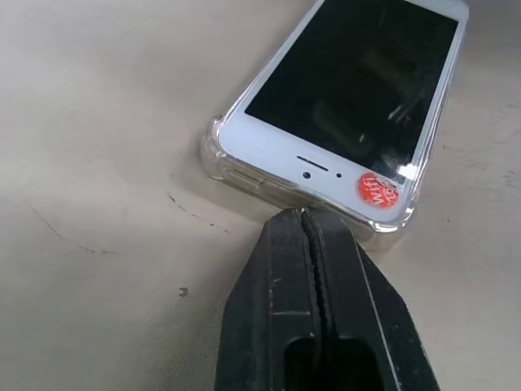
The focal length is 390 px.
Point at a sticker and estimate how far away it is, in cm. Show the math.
Location: (377, 193)
Edge pixels: (357, 180), (395, 203)
Apparent size = √((395 − 357)² + (203 − 180)²) = 44 px
Physical size ≈ 1.2 cm
Depth = focal length × physical size / apparent size = 390 × 1.2 / 44 = 10.6 cm
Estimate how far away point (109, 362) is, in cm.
8.3
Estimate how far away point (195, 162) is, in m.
0.113
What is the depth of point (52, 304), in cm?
8.7
